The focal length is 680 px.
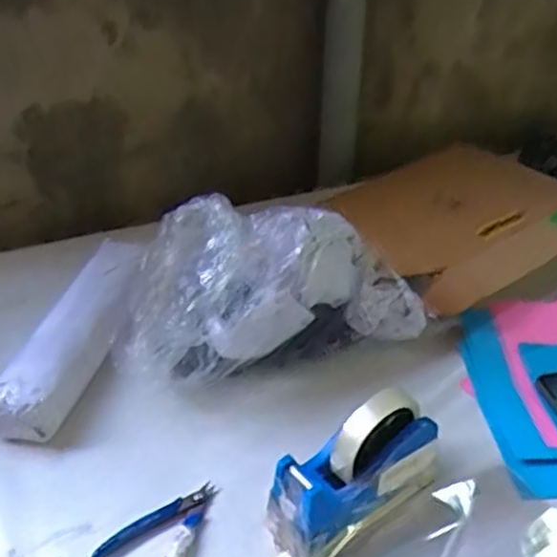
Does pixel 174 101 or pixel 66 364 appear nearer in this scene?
pixel 66 364

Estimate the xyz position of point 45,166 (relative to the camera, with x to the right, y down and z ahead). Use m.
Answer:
(-0.334, -0.160, 0.967)

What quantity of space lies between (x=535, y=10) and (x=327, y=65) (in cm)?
40.3

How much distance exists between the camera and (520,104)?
1.254 m

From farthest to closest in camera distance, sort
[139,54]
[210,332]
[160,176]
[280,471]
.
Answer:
[160,176] → [139,54] → [210,332] → [280,471]

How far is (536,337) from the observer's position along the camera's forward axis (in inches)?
31.11

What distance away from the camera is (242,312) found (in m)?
0.654

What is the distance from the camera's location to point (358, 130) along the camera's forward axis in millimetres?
1167

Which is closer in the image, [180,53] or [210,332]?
[210,332]

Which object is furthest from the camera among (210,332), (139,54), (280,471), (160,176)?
(160,176)

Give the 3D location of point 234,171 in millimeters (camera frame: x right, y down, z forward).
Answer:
(-75, -182, 1161)

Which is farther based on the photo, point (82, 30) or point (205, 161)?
point (205, 161)

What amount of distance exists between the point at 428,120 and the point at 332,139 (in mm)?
194

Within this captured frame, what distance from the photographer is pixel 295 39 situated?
3.393ft

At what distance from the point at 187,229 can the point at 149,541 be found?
0.314m

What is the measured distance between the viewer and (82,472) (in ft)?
2.093

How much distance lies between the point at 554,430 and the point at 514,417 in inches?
1.56

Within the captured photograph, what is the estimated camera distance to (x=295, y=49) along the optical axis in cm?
104.1

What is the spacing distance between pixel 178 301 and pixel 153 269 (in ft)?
0.468

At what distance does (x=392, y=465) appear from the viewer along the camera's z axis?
0.600m

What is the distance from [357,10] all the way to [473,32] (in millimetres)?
254

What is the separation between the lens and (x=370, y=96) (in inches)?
45.16

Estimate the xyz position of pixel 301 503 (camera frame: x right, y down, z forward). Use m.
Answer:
(0.019, 0.186, 0.559)
